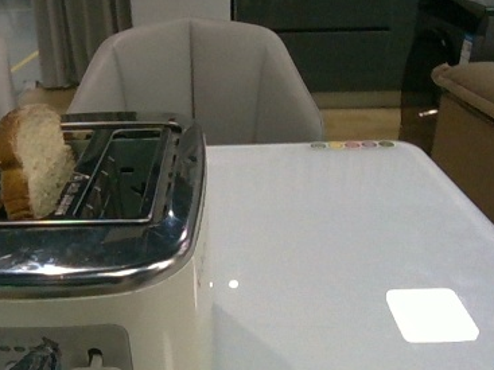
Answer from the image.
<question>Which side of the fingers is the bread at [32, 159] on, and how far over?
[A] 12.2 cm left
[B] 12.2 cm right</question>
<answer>[A] 12.2 cm left</answer>
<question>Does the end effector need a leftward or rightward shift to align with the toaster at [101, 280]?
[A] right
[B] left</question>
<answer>[B] left</answer>
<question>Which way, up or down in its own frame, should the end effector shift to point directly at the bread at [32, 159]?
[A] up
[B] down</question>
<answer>[B] down</answer>
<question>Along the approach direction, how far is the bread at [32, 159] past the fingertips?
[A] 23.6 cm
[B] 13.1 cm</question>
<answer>[A] 23.6 cm</answer>
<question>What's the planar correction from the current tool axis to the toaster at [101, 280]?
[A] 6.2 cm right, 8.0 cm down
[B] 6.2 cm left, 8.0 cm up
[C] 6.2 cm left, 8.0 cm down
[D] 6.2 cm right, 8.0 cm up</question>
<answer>[C] 6.2 cm left, 8.0 cm down</answer>
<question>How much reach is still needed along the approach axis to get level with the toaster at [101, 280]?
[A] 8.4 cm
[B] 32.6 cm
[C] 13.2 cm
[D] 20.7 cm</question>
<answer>[C] 13.2 cm</answer>
